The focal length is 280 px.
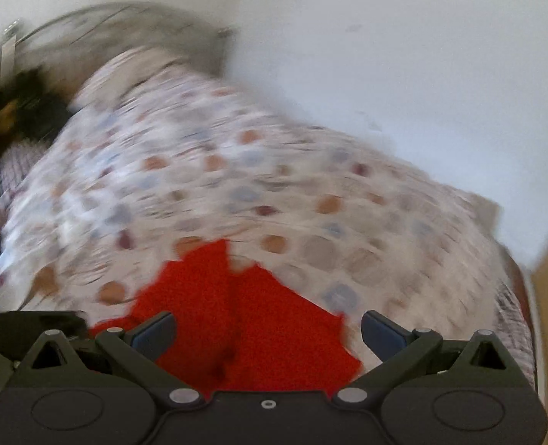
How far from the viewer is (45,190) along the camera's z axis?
20.44 inches

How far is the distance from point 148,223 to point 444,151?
1288 millimetres

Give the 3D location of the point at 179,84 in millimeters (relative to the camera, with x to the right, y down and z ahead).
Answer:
(-345, -521, 937)

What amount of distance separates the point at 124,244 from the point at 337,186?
0.46 metres

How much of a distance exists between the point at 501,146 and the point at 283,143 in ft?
3.44

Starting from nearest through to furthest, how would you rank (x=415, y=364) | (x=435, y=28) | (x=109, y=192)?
1. (x=415, y=364)
2. (x=109, y=192)
3. (x=435, y=28)

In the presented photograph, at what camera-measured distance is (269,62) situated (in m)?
1.62

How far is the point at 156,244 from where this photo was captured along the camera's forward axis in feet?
1.43

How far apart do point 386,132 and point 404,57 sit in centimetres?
41.8

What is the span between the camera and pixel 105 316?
1.010 feet

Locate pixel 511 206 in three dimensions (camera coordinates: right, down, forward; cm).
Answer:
(111.2, -9.9, 99.6)

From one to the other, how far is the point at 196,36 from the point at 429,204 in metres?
1.74

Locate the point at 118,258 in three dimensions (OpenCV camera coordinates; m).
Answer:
(-0.242, 0.053, 0.396)

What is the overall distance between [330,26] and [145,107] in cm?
112.8

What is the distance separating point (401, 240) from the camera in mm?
556

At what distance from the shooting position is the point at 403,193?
0.67 m

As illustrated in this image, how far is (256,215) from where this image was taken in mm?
552

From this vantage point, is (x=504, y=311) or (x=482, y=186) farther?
(x=482, y=186)

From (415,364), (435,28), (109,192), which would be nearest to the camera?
(415,364)

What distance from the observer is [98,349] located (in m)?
0.07

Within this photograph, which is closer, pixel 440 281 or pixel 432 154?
pixel 440 281

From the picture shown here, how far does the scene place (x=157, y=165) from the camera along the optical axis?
0.64 m

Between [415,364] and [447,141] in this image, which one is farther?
[447,141]
